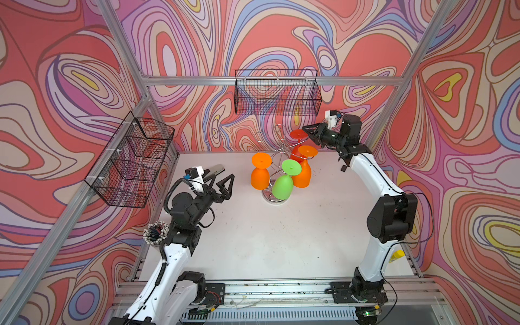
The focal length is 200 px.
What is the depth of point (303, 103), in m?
1.052
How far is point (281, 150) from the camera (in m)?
0.802
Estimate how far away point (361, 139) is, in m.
1.239
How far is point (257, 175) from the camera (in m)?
0.828
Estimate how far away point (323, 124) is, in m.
0.762
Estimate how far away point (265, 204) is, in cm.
101.0
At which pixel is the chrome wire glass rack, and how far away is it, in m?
(276, 134), 1.199 m
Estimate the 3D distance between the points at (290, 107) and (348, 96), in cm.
29.9
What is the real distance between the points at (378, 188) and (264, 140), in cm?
78.4
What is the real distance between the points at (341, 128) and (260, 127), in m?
0.544
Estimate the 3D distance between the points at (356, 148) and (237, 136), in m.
0.722
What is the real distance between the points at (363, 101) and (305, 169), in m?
0.547
